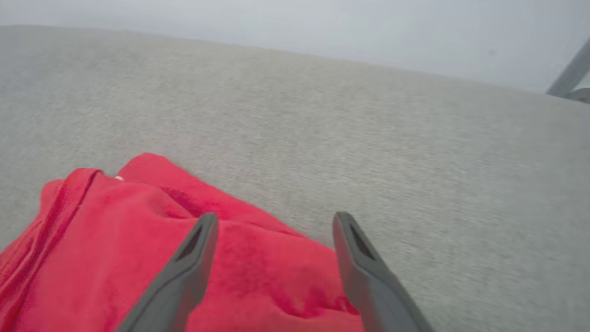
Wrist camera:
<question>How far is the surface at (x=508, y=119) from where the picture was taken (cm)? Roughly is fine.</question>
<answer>28 centimeters.</answer>
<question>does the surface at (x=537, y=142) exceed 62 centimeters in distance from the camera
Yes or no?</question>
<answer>No.</answer>
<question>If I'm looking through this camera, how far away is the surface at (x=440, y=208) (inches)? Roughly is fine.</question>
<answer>8 inches.</answer>
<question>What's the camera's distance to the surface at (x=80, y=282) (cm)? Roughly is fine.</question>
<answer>14 centimeters.</answer>
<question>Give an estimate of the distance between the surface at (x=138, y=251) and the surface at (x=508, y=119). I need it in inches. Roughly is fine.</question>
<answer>13 inches.</answer>
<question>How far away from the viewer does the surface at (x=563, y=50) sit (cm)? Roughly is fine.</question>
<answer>41 centimeters.</answer>
